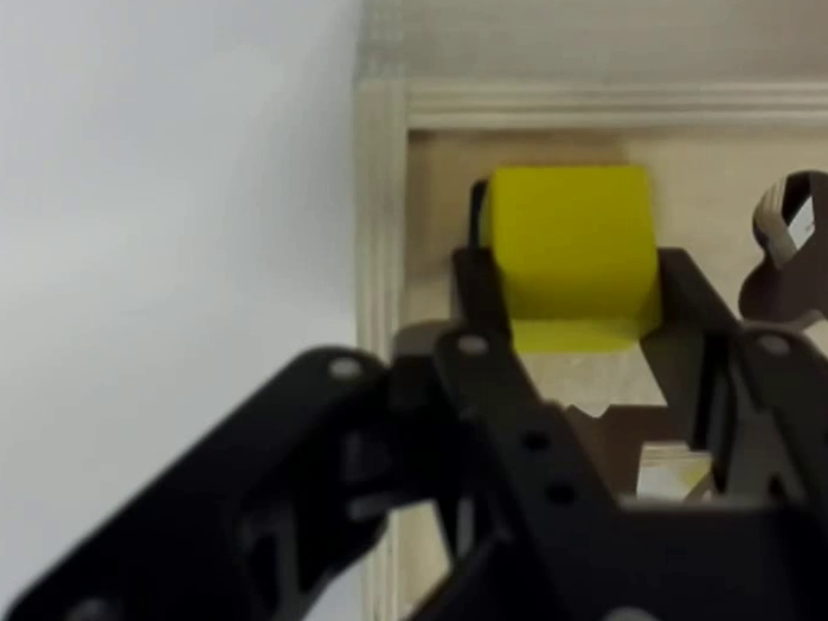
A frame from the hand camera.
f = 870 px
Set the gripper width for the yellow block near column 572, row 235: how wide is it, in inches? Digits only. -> 1.2
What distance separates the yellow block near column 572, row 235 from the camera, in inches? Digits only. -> 6.3
